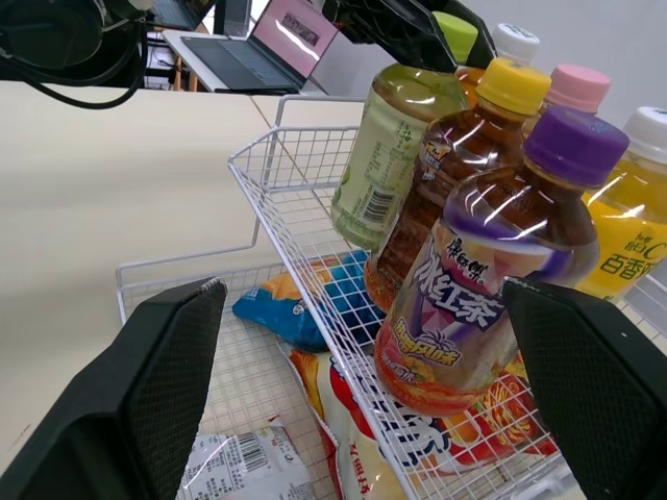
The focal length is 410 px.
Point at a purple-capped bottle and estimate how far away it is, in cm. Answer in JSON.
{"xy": [517, 221], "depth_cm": 15.0}
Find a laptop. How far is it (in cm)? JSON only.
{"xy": [274, 61], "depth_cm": 119.7}
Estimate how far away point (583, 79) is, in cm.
20.3
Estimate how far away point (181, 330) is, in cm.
7.4
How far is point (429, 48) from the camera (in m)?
0.22
